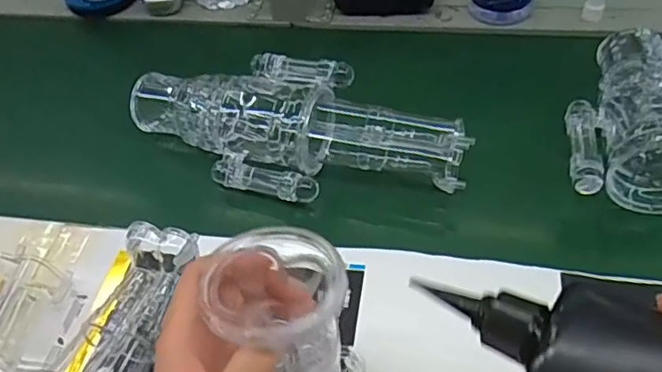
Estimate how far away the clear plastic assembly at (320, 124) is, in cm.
49.9
